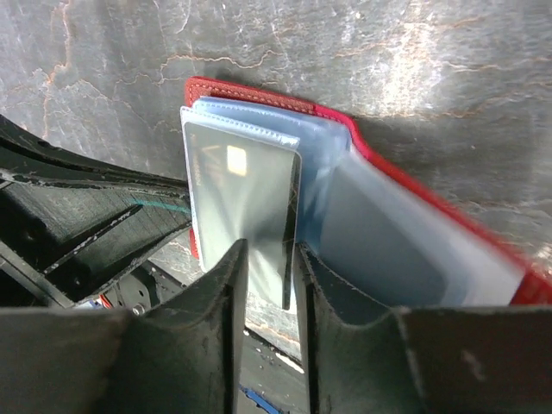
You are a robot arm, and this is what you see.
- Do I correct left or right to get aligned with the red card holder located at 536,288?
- right
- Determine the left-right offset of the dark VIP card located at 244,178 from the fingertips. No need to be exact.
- left: 10 mm
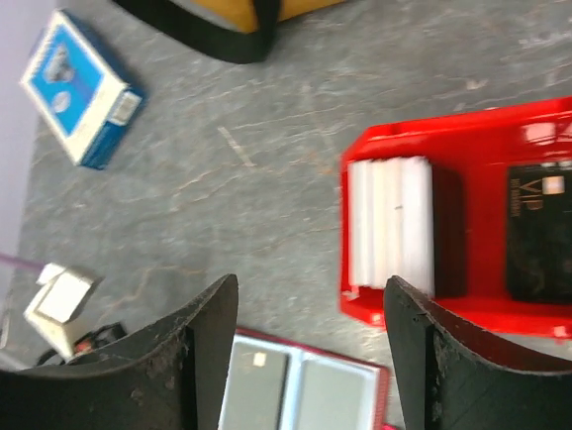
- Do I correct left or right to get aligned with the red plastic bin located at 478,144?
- right
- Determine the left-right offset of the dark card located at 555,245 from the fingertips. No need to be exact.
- right: 155 mm
